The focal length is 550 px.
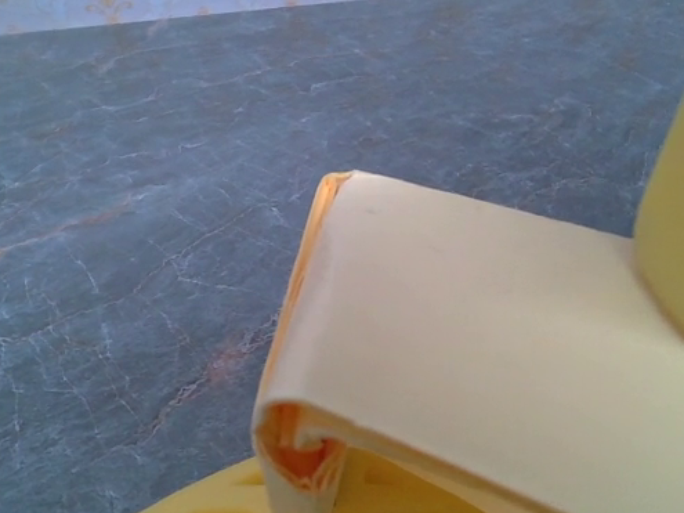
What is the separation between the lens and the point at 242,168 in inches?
10.18

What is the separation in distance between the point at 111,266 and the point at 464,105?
21.4 centimetres

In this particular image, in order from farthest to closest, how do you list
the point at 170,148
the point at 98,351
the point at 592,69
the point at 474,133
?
the point at 592,69 > the point at 474,133 > the point at 170,148 > the point at 98,351

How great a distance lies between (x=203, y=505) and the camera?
0.070 meters

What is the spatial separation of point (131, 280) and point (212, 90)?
0.164 meters

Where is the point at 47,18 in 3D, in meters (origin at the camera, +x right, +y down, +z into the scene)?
(-0.219, -0.177, 0.396)

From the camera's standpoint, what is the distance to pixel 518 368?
0.051m

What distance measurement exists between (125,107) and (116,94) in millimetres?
19

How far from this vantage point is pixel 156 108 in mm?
303

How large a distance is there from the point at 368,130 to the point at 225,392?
0.174m

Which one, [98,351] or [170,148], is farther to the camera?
[170,148]

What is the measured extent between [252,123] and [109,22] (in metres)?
0.207

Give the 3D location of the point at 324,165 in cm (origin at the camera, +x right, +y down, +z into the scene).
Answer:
(-0.9, -4.3, 26.2)

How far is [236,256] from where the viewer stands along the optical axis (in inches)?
8.26

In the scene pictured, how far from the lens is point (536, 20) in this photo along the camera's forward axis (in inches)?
17.07

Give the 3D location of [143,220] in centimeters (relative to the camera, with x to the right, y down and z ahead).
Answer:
(-8.4, -1.5, 22.4)

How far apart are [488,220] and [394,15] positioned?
0.413 metres

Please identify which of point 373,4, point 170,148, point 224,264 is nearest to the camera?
point 224,264

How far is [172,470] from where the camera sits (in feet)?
0.465

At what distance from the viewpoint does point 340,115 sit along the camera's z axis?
30.2cm

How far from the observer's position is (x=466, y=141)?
0.285 metres

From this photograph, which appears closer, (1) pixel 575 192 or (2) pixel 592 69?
(1) pixel 575 192

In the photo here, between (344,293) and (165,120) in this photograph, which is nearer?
(344,293)
